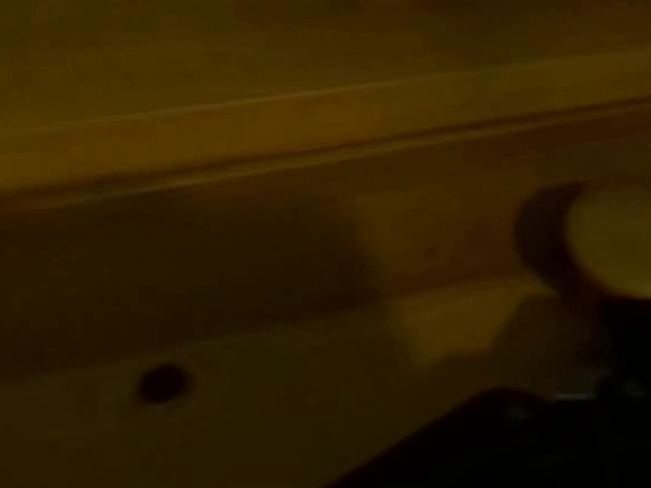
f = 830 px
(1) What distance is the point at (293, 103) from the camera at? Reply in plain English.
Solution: Somewhere near 28.6cm.
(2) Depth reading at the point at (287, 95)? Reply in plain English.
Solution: It's 28.6cm away.
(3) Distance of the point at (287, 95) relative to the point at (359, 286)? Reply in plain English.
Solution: Straight line: 9.0cm.
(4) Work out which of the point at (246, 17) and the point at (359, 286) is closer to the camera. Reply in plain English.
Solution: That would be the point at (359, 286).
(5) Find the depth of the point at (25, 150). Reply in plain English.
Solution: Roughly 27.3cm.
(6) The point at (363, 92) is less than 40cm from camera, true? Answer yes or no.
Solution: yes
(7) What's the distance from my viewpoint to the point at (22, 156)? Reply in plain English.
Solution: That's 27.3cm.
